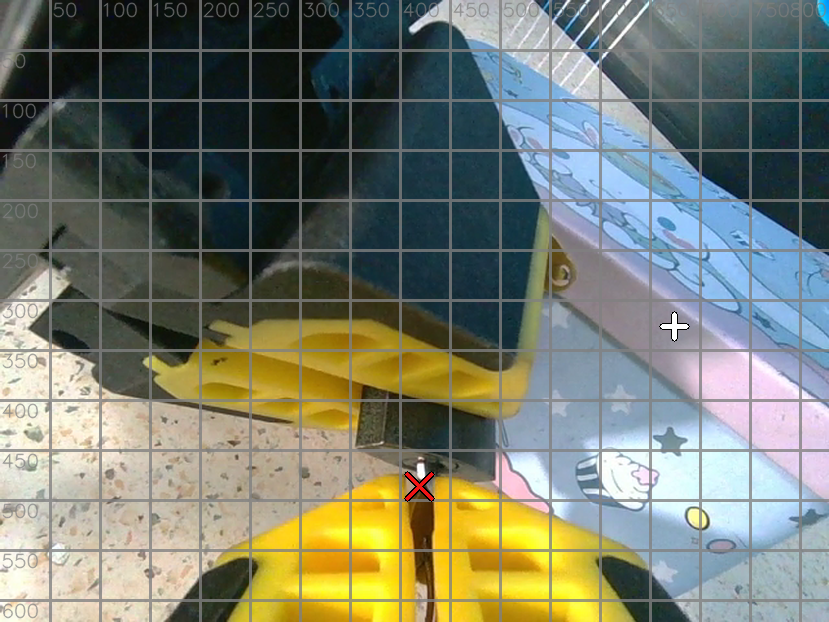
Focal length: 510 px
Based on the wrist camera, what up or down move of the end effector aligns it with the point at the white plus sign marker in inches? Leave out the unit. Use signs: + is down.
-1.0

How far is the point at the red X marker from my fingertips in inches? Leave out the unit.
0.3

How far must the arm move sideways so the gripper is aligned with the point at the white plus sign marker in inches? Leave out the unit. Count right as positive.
2.0

